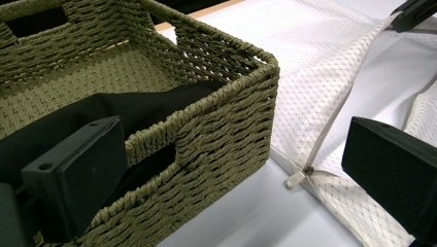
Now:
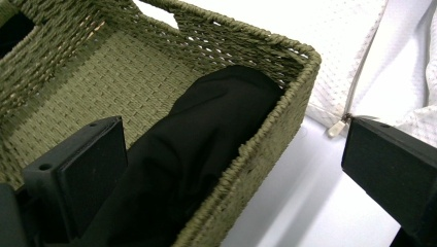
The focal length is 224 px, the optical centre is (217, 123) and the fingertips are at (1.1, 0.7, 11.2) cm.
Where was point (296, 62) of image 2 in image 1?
[257, 67]
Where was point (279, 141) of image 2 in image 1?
[232, 160]
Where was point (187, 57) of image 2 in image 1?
[181, 77]
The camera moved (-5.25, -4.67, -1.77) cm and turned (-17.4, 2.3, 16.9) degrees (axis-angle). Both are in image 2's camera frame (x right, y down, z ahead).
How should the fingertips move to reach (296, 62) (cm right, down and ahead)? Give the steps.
Same point in image 1: (257, 67)
Lens distortion: small
With the camera's turn undone = (257, 67) rotated by (17.4, -2.3, -16.9) degrees = (222, -22)
Disparity in y = -22 - 62 = -84 px
Pixels from centre = -22 - 123 = -145 px
Depth = (focal length * move down - pixels from centre * move ahead) / disparity = (224 * (-4.67) - (-145) * (-1.77)) / (-84) = (-1046.08 - 256.65) / (-84) = -1302.73 / (-84) = 15.5 cm
Right of the camera = (x - centre x) * depth / focal length = (296 - 217) * 15.5 / 224 = 5.5 cm
Down from the camera = (y - centre y) * depth / focal length = (62 - 123) * 15.5 / 224 = -4.2 cm
Offset = (right, down, depth) - fingertips = (5.5, -4.2, 15.5) - (1.1, 0.7, 11.2) = (4.4, -4.9, 4.3) cm
Between the fingers? no
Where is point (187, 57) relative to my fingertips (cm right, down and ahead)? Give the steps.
Same point in image 1: (181, 77)
Lens distortion: small
With the camera's turn undone = (181, 77) rotated by (17.4, -2.3, -16.9) degrees = (143, 15)
Disparity in x = 143 - 187 = -44 px
Pixels from centre = 143 - 217 = -74 px
Depth = (focal length * move right - pixels from centre * move ahead) / disparity = (224 * (-5.25) - (-74) * (-1.77)) / (-44) = (-1176 - 130.98) / (-44) = -1306.98 / (-44) = 29.7 cm
Right of the camera = (x - centre x) * depth / focal length = (187 - 217) * 29.7 / 224 = -4.0 cm
Down from the camera = (y - centre y) * depth / focal length = (57 - 123) * 29.7 / 224 = -8.8 cm
Offset = (right, down, depth) - fingertips = (-4.0, -8.8, 29.7) - (1.1, 0.7, 11.2) = (-5.1, -9.5, 18.5) cm
Between the fingers? no
